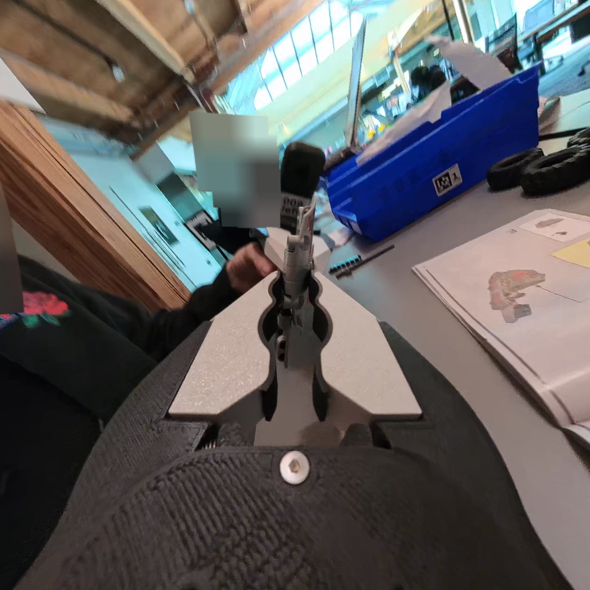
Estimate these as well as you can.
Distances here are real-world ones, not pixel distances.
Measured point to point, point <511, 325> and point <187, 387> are 18.9 centimetres apart.
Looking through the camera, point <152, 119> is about 431.4 centimetres away.
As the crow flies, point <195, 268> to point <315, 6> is 461.8 centimetres.
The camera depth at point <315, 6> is 385.9 centimetres.
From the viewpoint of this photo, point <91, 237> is 71.8 centimetres away.
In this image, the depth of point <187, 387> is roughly 6.9 centimetres.
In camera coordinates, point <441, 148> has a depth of 35.3 centimetres.
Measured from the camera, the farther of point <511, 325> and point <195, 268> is point <195, 268>.
